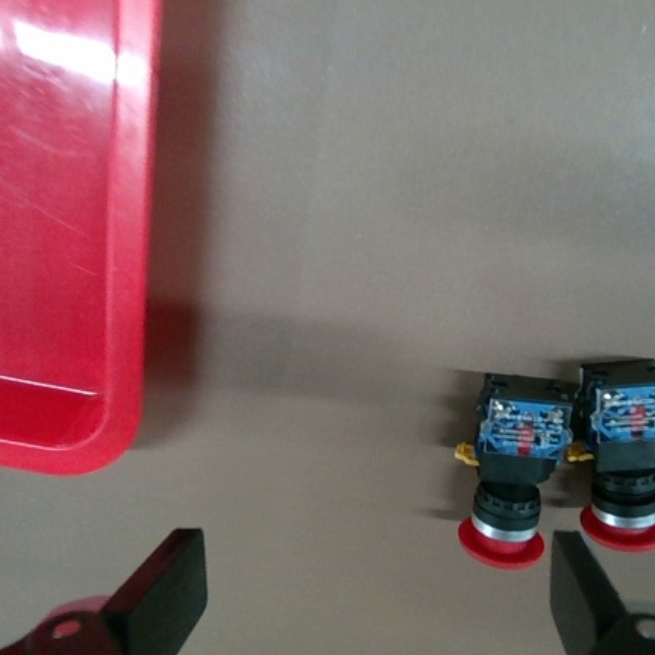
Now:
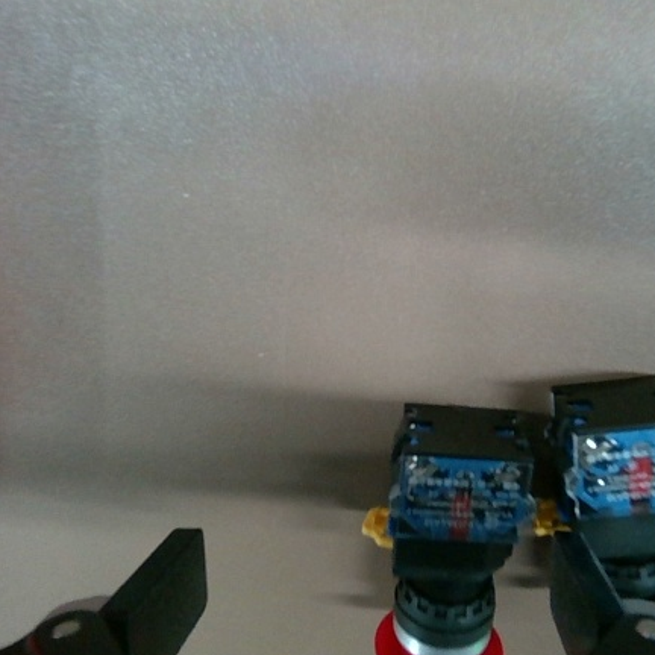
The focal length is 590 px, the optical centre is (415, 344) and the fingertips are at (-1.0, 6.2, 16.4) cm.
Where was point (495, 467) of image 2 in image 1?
[548, 408]
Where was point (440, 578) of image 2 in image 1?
[509, 482]
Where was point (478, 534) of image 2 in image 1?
[535, 452]
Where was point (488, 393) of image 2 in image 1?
[540, 367]
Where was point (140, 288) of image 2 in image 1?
[323, 269]
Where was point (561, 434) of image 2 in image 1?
[588, 391]
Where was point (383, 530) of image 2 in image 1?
[470, 455]
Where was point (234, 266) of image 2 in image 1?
[383, 259]
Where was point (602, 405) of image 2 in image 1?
[614, 374]
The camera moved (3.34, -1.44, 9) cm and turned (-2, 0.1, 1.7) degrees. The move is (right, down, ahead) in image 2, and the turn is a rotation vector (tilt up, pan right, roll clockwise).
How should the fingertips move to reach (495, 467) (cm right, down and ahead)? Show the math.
Match in image 1: (548, 408)
Lens distortion: small
With the camera's turn undone = (548, 408) rotated by (2, -0.1, -1.7) degrees = (548, 383)
Parallax in y = 383 − 467 = -84 px
Pixels from centre = 383 − 344 = 39 px
Depth = (focal length × move down − pixels from centre × move ahead) ÷ parallax = (590 × (-1.44) − 39 × 9) ÷ (-84) = (-849.6 − 351) ÷ (-84) = -1200.6 ÷ (-84) = 14.3 cm
Right of the camera = (x − centre x) × depth ÷ focal length = (495 − 415) × 14.3 ÷ 590 = 1.9 cm
Down from the camera = (y − centre y) × depth ÷ focal length = (467 − 344) × 14.3 ÷ 590 = 3.0 cm
Offset = (right, down, depth) − fingertips = (1.9, 3.0, 14.3) − (-1.0, 6.2, 16.4) = (2.9, -3.2, -2.1) cm
Would closing now pinch that exact spot? no
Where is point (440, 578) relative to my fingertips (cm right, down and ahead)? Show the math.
Match in image 1: (509, 482)
Lens distortion: small
With the camera's turn undone = (509, 482) rotated by (2, -0.1, -1.7) degrees = (511, 458)
Parallax in y = 458 − 578 = -120 px
Pixels from centre = 458 − 344 = 114 px
Depth = (focal length × move down − pixels from centre × move ahead) ÷ parallax = (590 × (-1.44) − 114 × 9) ÷ (-120) = (-849.6 − 1026) ÷ (-120) = -1875.6 ÷ (-120) = 15.6 cm
Right of the camera = (x − centre x) × depth ÷ focal length = (440 − 415) × 15.6 ÷ 590 = 0.7 cm
Down from the camera = (y − centre y) × depth ÷ focal length = (578 − 344) × 15.6 ÷ 590 = 6.2 cm
Offset = (right, down, depth) − fingertips = (0.7, 6.2, 15.6) − (-1.0, 6.2, 16.4) = (1.7, 0.0, -0.8) cm
Would closing now pinch that exact spot? yes
